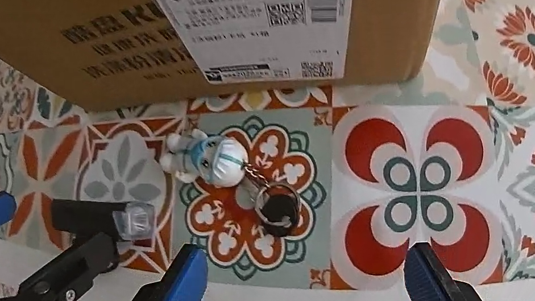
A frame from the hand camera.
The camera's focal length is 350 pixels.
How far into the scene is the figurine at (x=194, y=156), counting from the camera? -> Maybe 17.6 cm.
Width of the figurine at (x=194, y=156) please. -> Around 2.2 cm, I'd say.
